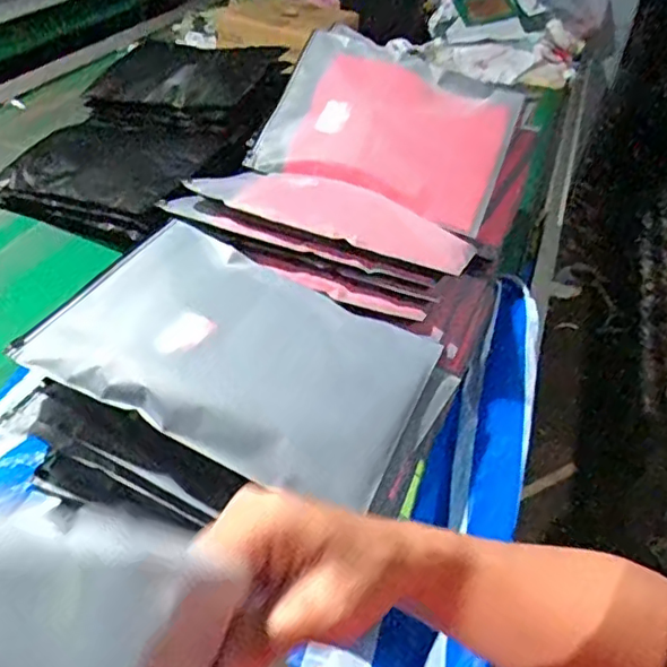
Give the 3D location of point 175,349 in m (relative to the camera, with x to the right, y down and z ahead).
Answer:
(-0.146, 0.015, 0.595)

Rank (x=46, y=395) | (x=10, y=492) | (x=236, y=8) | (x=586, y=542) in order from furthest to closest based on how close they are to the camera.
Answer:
(x=586, y=542), (x=236, y=8), (x=10, y=492), (x=46, y=395)

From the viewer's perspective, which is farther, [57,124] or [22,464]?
[57,124]

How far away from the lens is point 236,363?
0.612 metres

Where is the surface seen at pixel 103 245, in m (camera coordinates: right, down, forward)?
(-0.381, -0.145, 1.064)

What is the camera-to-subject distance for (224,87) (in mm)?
1147

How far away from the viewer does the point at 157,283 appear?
25.55 inches

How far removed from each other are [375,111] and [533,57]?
47.85 inches

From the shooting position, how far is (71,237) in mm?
1070

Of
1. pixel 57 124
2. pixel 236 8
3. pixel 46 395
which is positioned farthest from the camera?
pixel 236 8

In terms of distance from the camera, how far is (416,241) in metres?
0.742

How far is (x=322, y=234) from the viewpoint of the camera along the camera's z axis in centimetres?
70.9

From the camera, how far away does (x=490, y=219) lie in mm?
995

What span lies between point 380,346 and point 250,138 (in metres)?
0.441

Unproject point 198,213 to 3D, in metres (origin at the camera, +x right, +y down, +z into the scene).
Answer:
(-0.157, -0.140, 0.746)

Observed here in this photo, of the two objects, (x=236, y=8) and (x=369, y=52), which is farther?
(x=236, y=8)

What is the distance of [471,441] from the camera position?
2.452ft

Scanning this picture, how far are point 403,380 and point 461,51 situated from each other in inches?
57.31

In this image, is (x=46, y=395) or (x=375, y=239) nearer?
(x=46, y=395)

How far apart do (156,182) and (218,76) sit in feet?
0.985

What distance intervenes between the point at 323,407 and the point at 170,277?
0.691ft

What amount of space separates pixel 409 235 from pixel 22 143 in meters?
0.897

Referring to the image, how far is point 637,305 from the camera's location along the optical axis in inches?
92.86
